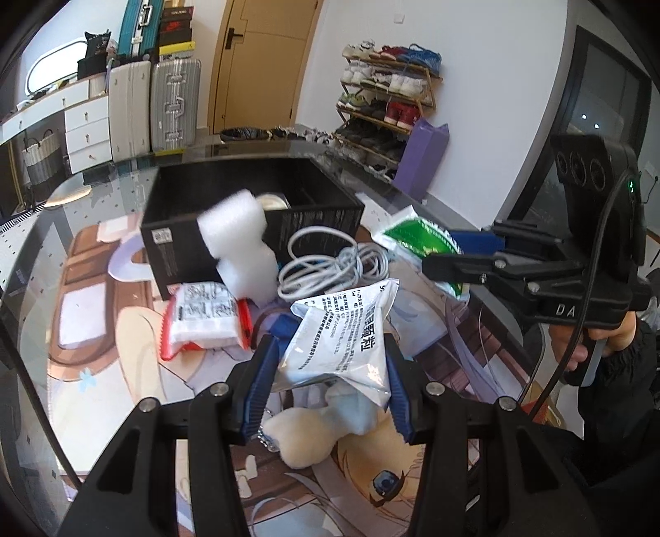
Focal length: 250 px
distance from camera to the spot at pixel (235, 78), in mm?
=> Approximately 1647 millimetres.
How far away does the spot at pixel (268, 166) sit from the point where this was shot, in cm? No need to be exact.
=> The camera is 26 centimetres from the spot at pixel (268, 166).
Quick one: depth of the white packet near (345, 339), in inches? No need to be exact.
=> Estimated at 5 inches.
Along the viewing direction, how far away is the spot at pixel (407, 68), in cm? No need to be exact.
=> The camera is 108 centimetres from the spot at pixel (407, 68).
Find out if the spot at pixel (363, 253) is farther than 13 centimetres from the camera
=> Yes.
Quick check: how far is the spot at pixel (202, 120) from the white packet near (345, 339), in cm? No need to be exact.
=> I'd say 245 centimetres.
